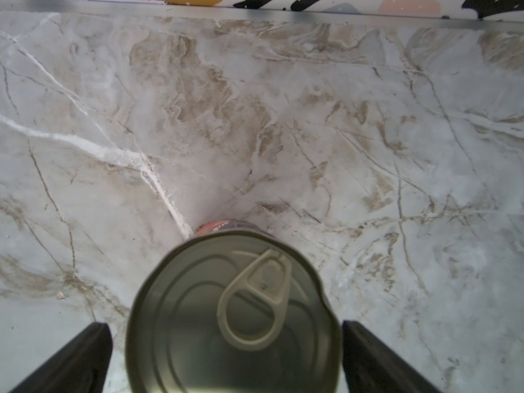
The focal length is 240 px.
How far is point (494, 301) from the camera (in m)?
0.19
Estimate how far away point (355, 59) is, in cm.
20.1
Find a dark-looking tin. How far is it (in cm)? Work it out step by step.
Position in the image: (232, 338)
Endpoints: (130, 316), (334, 316)
Size in pixels = 334 - 130 = 204 px
Real size ≈ 7.2 cm
Distance from the camera = focal length · real size / size in pixels = 240 · 7.2 / 204 = 8.5 cm
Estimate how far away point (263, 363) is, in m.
0.08
